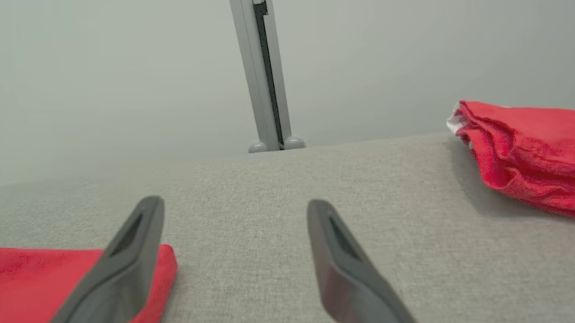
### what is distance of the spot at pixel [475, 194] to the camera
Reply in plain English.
Somewhere near 29.4 cm.

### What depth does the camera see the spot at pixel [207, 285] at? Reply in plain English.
Roughly 23.9 cm.

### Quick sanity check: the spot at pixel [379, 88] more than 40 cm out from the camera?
yes

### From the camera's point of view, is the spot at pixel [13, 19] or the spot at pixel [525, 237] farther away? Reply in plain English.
The spot at pixel [13, 19] is further away.

